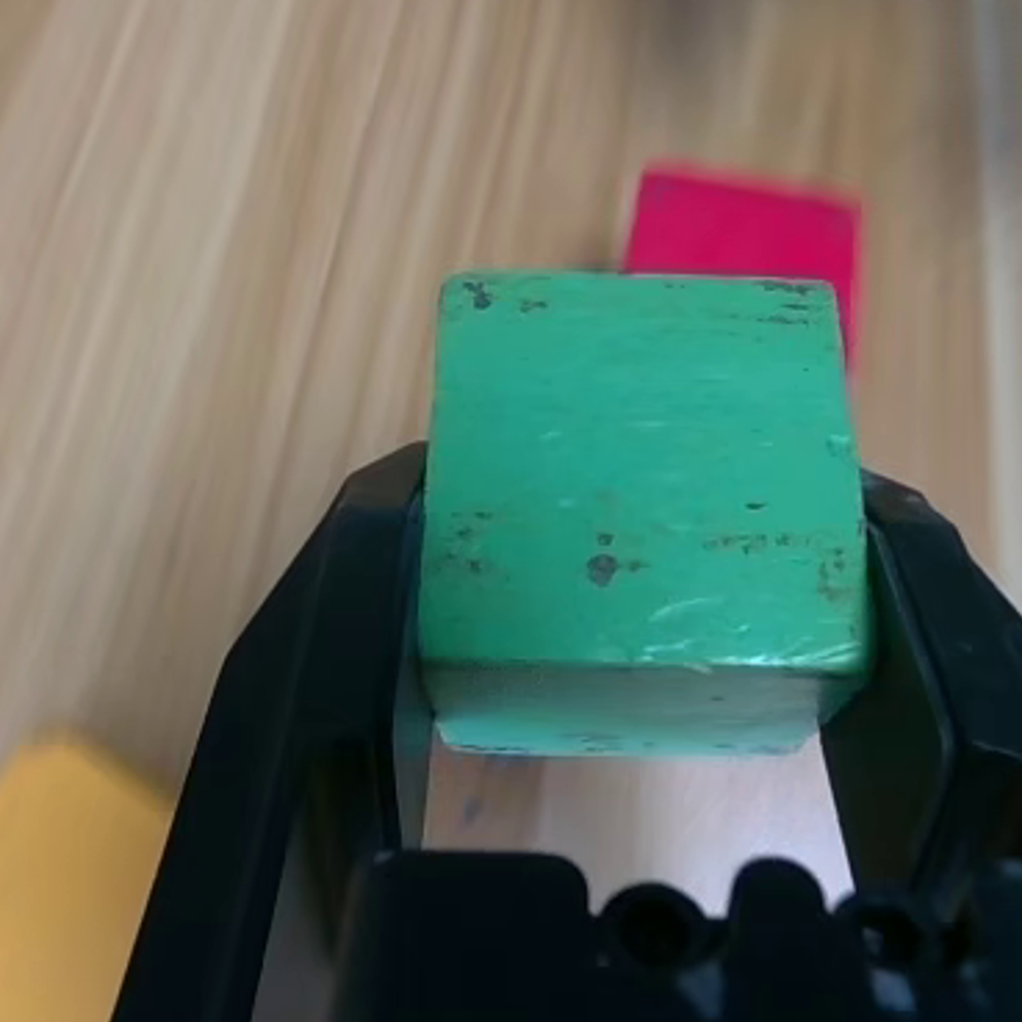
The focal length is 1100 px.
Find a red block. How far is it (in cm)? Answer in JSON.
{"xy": [702, 225], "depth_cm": 19.6}
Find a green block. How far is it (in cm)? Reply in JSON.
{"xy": [646, 524], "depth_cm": 10.3}
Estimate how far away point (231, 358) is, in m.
0.23
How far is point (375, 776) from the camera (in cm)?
7.9
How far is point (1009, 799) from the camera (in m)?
0.08
